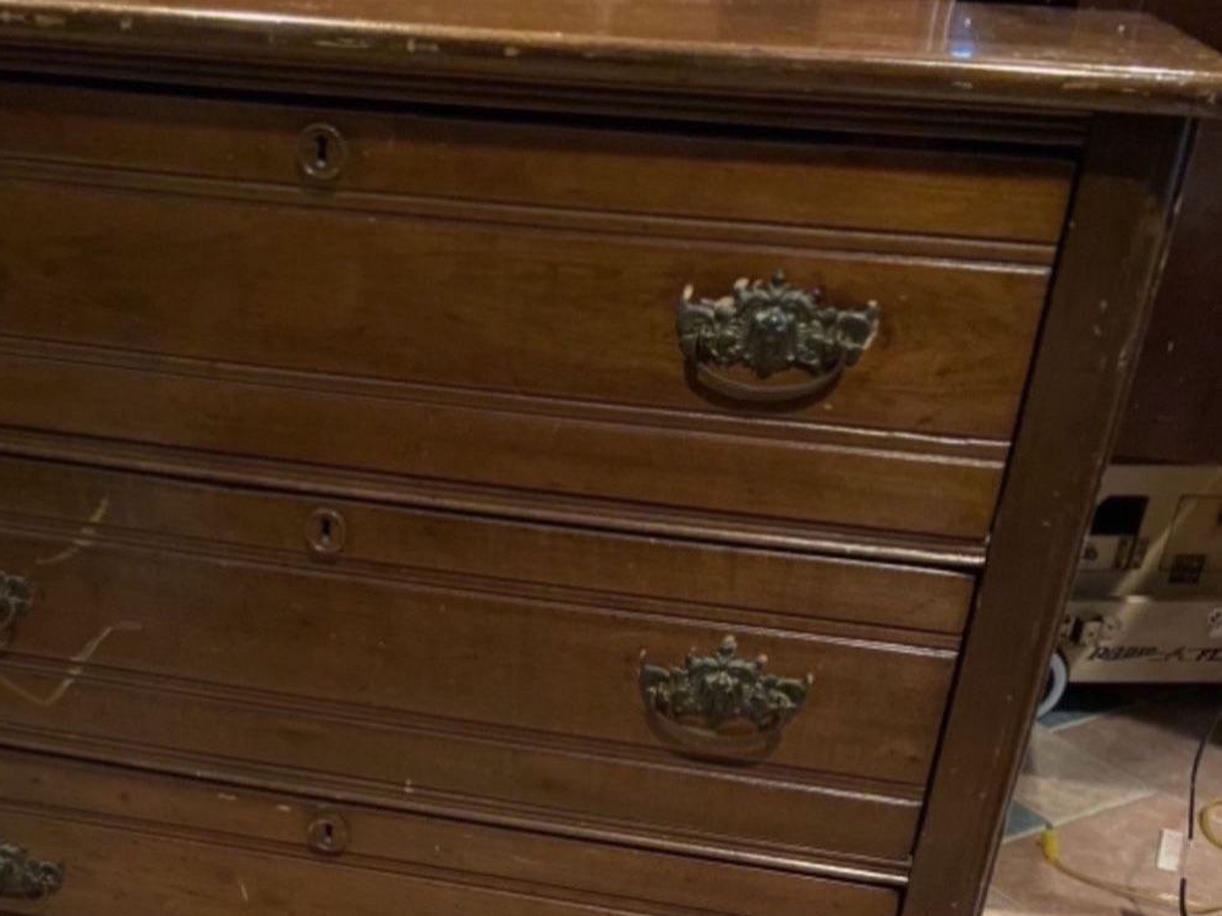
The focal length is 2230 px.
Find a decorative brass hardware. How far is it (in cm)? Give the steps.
Pixel: (772, 338)
Opposite edges: (678, 335), (872, 339)
Apparent span = sqrt((872 - 678)^2 + (339 - 335)^2) = 194 px
Real span: about 11.7 cm
Distance from the camera = focal length * real span / apparent span = 2230 * 11.7 / 194 = 134.5 cm
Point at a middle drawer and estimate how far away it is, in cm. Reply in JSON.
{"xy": [349, 627], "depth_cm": 148.6}
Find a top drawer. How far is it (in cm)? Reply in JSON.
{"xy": [401, 243], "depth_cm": 136.5}
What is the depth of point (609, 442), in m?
1.393
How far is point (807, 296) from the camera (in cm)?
132.5
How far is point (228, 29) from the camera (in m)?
1.303
